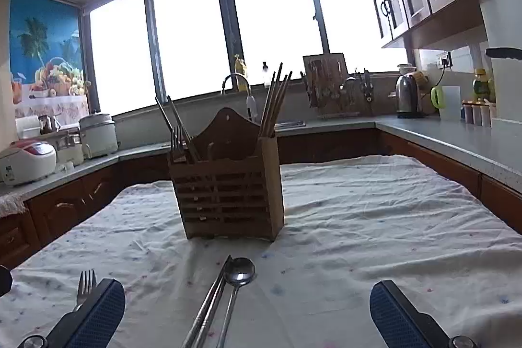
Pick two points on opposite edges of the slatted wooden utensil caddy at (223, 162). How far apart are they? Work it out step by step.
Actual size ≈ 19.1 cm
Endpoints: (219, 110), (230, 236)
Size in pixels = √((230 − 219)² + (236 − 110)²) = 126 px
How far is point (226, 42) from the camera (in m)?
2.020
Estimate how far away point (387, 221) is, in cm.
38.7
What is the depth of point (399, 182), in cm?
53.0
